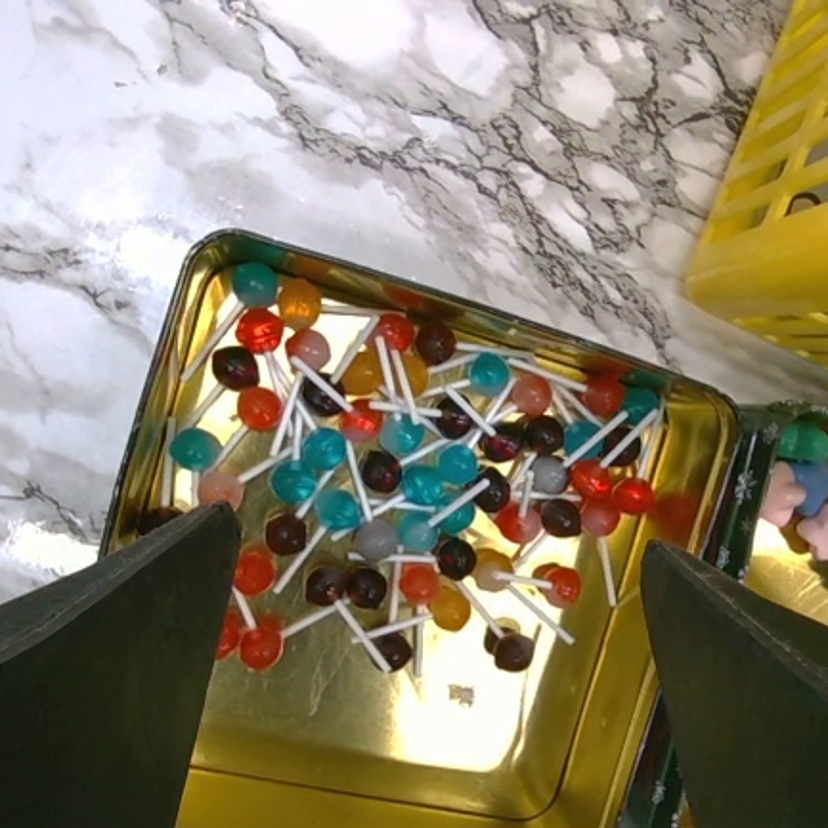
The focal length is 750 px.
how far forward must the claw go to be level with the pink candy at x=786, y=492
9 centimeters
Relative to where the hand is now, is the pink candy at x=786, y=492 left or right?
Right
